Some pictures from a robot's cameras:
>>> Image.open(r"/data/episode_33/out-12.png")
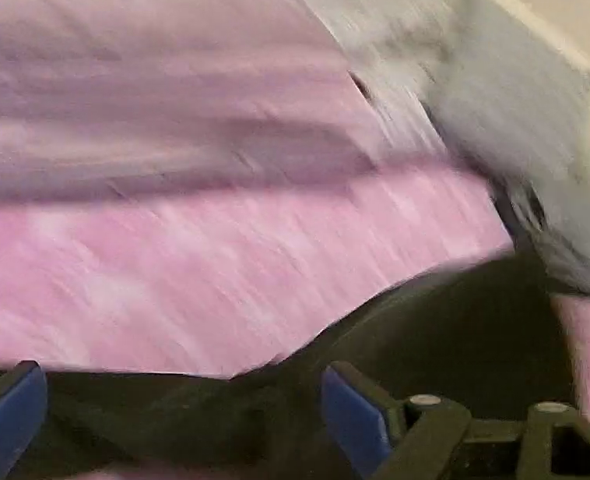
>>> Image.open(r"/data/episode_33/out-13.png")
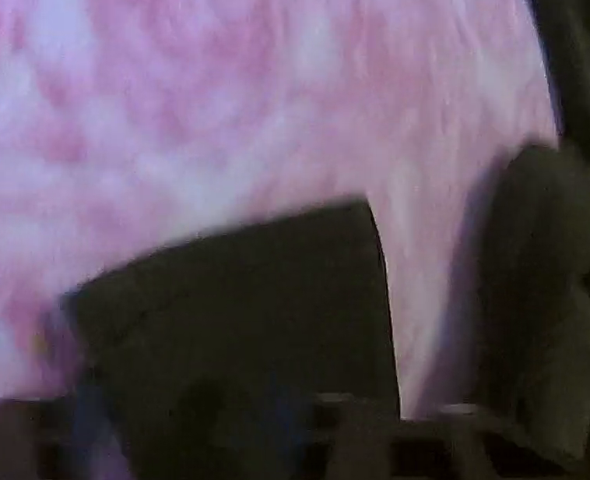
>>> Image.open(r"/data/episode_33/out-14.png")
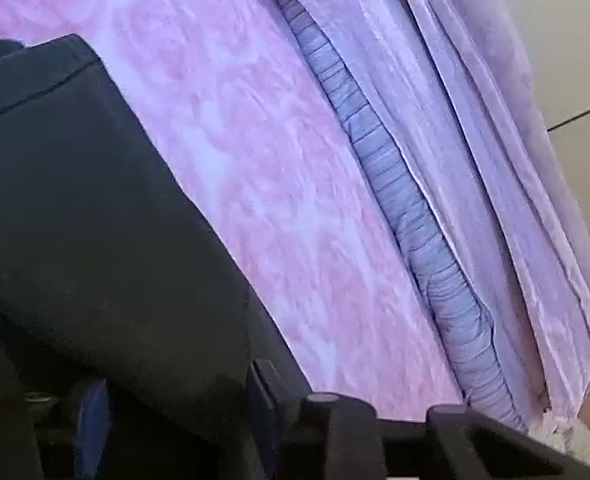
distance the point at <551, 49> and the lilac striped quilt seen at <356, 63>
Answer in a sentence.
The actual distance between the point at <551, 49> and the lilac striped quilt seen at <356, 63> is close to 1880 millimeters.
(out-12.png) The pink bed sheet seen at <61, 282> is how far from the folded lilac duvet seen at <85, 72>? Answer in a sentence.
The Euclidean distance from the folded lilac duvet seen at <85, 72> to the pink bed sheet seen at <61, 282> measures 254 millimeters.
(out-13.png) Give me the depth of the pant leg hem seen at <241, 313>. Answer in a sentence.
Looking through the camera, the pant leg hem seen at <241, 313> is about 176 millimeters away.
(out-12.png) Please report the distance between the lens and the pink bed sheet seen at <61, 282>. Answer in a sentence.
The distance from the camera to the pink bed sheet seen at <61, 282> is 651 millimeters.
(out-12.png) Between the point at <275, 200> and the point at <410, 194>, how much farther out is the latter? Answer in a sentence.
The range offset of the point at <410, 194> beyond the point at <275, 200> is 162 millimeters.
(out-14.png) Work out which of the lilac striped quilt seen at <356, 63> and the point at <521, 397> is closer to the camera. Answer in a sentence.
Depth-wise, of the lilac striped quilt seen at <356, 63> and the point at <521, 397>, the nearer is the lilac striped quilt seen at <356, 63>.
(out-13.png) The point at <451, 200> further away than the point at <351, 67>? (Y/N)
Y
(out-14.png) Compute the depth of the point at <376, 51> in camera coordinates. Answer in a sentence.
The range from the camera to the point at <376, 51> is 647 millimeters.
